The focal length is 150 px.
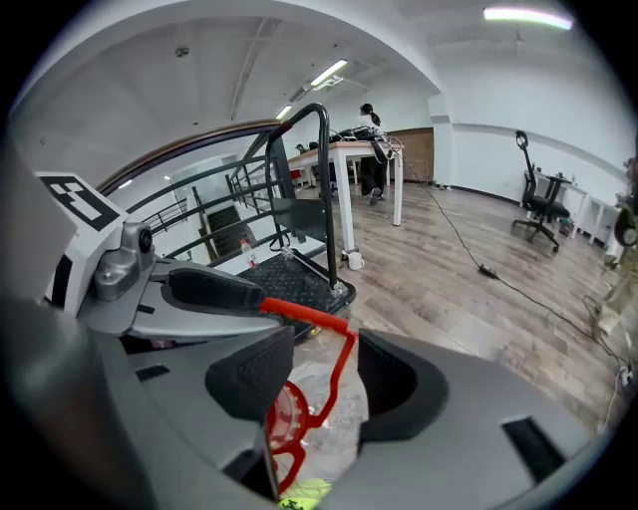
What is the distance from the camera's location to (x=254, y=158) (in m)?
0.792

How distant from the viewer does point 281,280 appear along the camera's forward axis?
28.98 inches

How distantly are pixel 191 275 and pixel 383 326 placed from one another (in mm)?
710

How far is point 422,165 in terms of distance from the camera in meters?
3.045

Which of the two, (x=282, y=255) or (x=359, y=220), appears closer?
(x=282, y=255)

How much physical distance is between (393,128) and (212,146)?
6.368 metres

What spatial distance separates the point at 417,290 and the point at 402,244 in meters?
0.514

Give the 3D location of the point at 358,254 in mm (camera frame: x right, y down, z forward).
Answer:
(235, -22, 961)

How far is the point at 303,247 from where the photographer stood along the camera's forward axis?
3.922 feet

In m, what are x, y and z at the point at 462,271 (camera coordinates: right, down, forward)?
(0.907, 0.088, 0.766)

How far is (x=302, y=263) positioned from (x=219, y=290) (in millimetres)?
717

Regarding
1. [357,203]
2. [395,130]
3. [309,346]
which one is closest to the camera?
[309,346]

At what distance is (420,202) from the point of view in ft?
6.591

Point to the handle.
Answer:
(335, 381)

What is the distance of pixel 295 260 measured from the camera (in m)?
0.876

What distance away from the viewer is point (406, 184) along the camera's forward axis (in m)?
3.439

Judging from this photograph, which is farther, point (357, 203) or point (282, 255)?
point (357, 203)

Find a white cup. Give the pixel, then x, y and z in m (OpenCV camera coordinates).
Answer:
[354, 261], at (0.207, 0.024, 0.955)

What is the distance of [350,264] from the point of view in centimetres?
97.8
